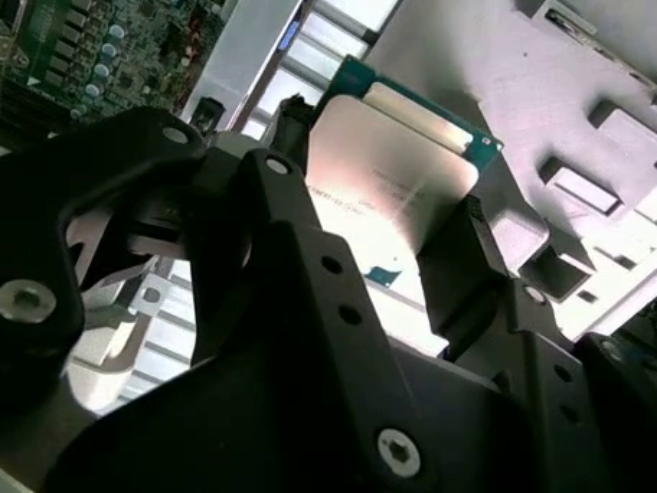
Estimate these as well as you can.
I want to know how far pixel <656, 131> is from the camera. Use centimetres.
35.4 cm
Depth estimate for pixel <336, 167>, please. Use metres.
0.141 m
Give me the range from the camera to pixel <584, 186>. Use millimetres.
378 mm
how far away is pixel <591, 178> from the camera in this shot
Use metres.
0.383 m
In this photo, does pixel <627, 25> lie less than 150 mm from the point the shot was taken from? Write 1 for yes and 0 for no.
0
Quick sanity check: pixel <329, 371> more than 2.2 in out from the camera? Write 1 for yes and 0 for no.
1
